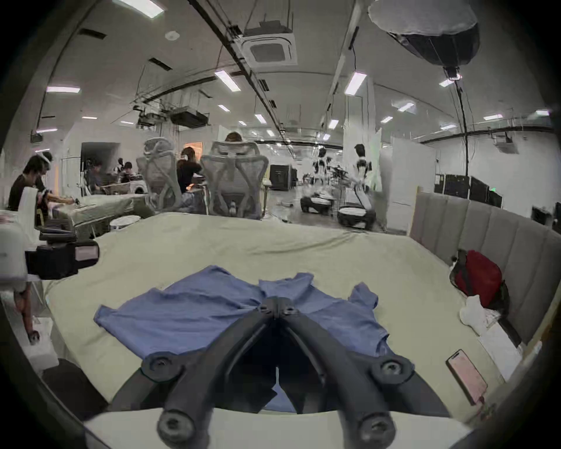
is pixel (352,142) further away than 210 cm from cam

Yes.

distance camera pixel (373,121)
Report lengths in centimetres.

About 453.9 cm.

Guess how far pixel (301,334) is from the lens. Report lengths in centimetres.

About 6.8 cm.

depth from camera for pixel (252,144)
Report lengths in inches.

About 42.2 in.

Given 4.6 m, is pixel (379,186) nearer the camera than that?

Yes.

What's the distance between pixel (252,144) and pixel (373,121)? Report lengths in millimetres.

About 5817 mm.

